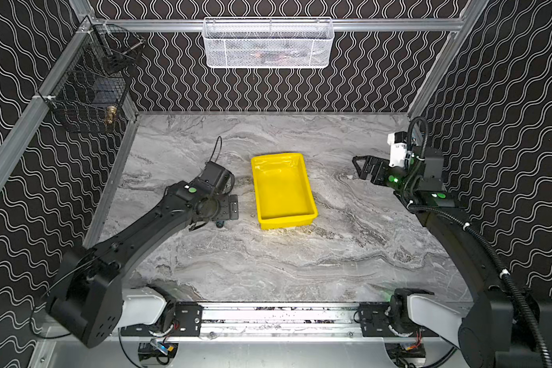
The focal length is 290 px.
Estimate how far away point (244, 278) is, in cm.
82.9
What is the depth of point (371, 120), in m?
1.211
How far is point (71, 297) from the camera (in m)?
0.435
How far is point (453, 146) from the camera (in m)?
1.024
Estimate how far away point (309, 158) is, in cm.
108.9
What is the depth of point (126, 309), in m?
0.512
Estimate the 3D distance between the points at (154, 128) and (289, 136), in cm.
53.8
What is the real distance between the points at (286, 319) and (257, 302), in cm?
8.7
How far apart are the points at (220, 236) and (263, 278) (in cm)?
17.6
